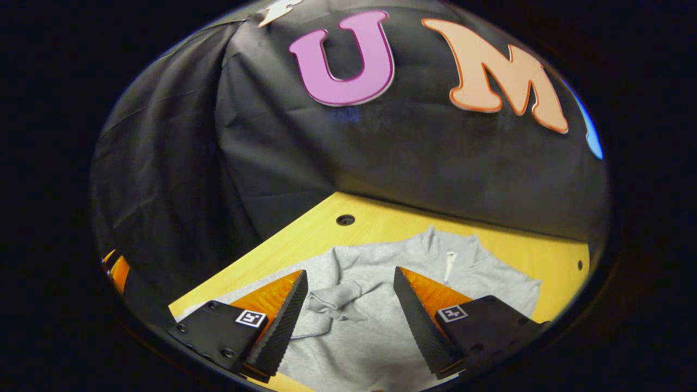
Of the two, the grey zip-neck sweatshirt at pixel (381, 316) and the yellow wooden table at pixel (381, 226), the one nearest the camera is the grey zip-neck sweatshirt.
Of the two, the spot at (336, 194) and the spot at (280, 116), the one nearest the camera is the spot at (280, 116).
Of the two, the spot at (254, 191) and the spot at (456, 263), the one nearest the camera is the spot at (456, 263).
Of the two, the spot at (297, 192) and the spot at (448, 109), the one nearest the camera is the spot at (448, 109).
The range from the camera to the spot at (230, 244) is 640 millimetres.
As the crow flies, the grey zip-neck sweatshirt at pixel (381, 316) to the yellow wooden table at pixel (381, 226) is 269 millimetres.
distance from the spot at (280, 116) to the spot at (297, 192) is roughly 311 millimetres
